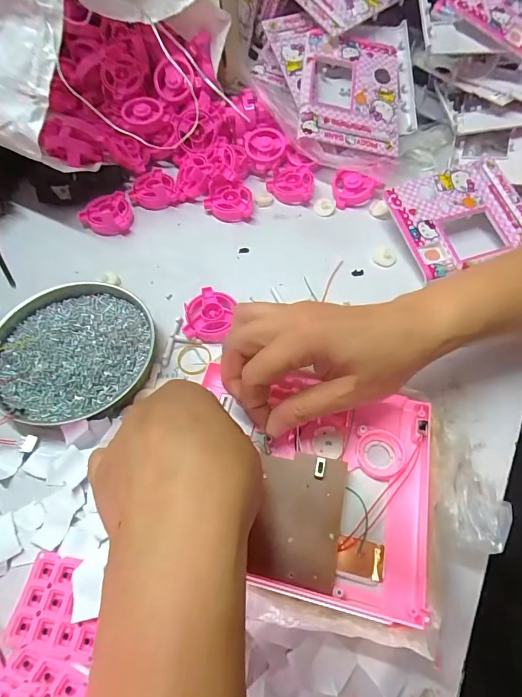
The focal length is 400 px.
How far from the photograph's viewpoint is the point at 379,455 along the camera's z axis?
0.270 meters

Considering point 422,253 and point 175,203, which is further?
point 175,203

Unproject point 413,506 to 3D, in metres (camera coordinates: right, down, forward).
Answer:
(0.096, 0.100, 0.250)

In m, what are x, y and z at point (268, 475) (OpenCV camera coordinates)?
(0.005, 0.082, 0.257)

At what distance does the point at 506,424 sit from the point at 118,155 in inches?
18.53

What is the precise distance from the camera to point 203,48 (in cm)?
47.8

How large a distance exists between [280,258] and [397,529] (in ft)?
0.890

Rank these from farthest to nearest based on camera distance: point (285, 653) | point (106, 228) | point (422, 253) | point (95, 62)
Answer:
point (95, 62), point (106, 228), point (422, 253), point (285, 653)

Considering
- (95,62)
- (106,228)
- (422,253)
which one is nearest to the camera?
(422,253)

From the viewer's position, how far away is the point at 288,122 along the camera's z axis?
465 millimetres

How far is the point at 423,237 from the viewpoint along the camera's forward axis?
388 mm

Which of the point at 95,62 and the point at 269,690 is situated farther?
the point at 95,62

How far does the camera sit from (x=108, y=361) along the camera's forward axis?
13.34 inches

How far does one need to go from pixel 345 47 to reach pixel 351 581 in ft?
1.780

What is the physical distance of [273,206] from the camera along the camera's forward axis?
45.2cm

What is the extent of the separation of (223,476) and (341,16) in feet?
1.793

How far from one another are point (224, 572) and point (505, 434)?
0.266 m

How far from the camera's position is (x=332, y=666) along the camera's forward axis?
0.232 metres

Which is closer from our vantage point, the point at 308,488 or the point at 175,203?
the point at 308,488

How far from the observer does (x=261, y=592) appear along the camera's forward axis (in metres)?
0.221

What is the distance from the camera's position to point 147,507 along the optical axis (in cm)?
15.4

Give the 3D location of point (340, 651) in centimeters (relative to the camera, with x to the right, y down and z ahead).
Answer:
(4.7, 18.1, 23.6)

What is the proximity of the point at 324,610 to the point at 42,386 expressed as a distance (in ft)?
0.875
